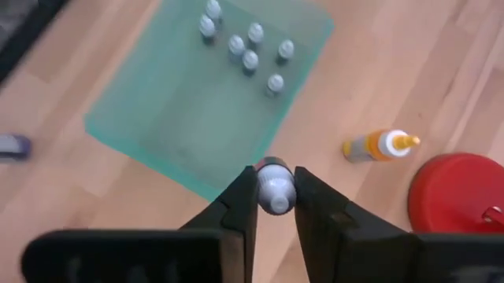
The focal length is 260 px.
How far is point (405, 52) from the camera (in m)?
0.373
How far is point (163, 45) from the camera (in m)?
0.345
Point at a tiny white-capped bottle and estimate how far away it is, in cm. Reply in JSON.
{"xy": [235, 44], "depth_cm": 31.1}
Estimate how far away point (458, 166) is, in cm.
33.3
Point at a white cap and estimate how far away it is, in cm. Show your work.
Position in the image: (256, 32)
Endpoints: (255, 23), (255, 42)
Apparent size = 42 - 23 = 19 px
Actual size: about 2.3 cm
Depth = focal length * actual size / apparent size = 260 * 2.3 / 19 = 31.5 cm
